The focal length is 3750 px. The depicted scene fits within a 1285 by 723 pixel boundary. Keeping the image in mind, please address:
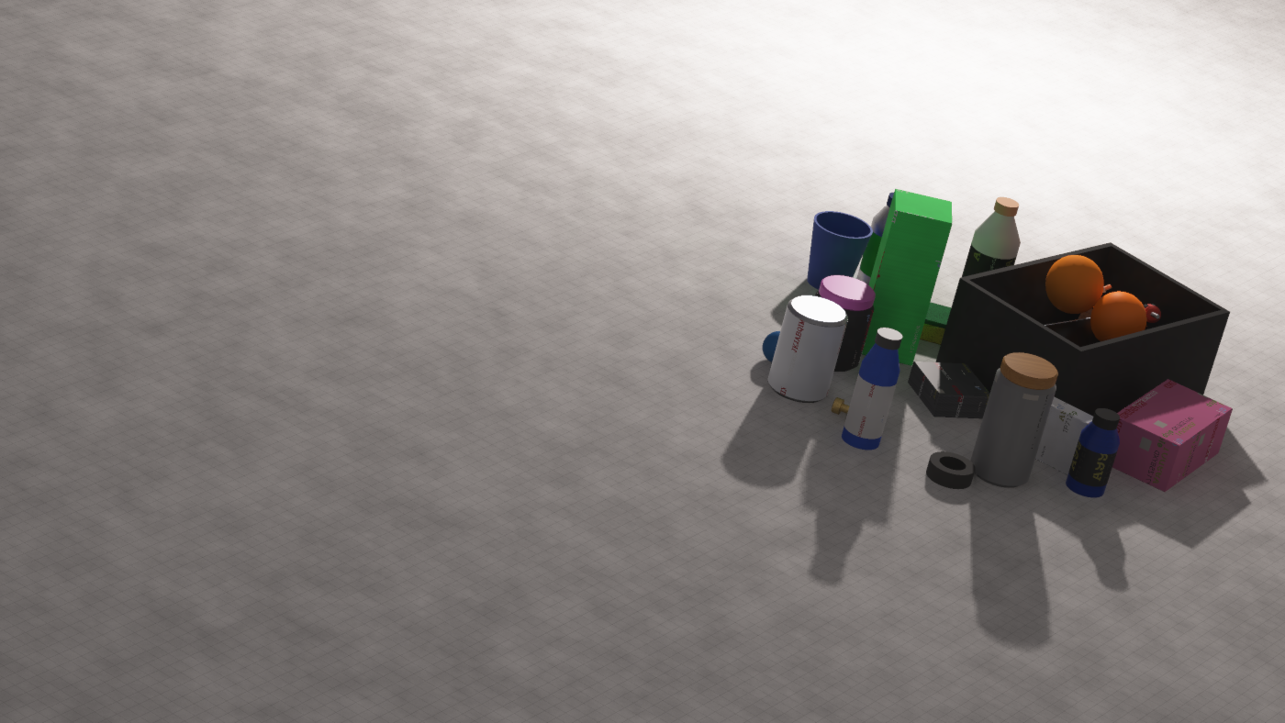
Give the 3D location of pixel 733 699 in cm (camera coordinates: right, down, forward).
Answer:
(9.3, 34.5, 383.0)

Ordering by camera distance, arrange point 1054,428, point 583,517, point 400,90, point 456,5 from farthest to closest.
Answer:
point 456,5 > point 400,90 > point 1054,428 > point 583,517

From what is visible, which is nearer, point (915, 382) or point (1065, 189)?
point (915, 382)

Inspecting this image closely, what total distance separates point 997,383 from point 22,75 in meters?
1.356

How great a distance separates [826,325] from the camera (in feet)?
14.535

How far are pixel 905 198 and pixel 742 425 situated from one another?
1.299ft

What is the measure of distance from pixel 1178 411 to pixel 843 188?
73.5 cm

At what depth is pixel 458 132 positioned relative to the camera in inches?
195.86

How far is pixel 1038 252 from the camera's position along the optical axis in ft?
16.551

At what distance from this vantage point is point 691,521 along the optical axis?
415.1cm

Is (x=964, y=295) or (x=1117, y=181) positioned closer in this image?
(x=964, y=295)

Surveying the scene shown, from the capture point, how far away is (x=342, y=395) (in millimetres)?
4234

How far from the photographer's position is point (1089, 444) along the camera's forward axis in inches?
173.05

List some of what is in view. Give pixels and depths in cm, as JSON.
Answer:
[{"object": "box", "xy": [949, 389], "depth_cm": 452.9}, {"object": "bottle", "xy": [873, 392], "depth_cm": 436.9}]

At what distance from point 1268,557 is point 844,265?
0.698 metres

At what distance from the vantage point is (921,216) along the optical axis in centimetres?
455.2

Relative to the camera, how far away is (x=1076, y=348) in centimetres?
449.7

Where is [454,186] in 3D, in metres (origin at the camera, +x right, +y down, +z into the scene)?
(-0.241, -0.224, 4.816)
